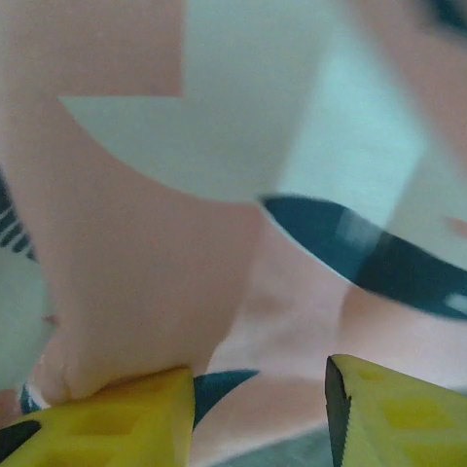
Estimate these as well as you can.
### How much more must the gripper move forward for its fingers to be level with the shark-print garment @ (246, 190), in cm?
It's 1.8 cm.

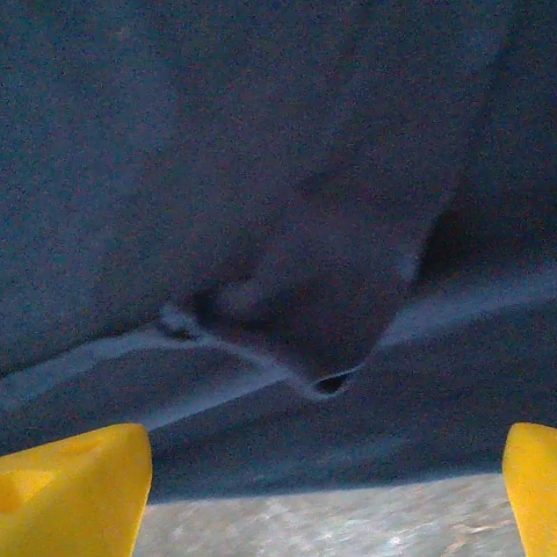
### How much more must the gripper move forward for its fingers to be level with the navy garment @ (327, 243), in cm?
It's 9.4 cm.

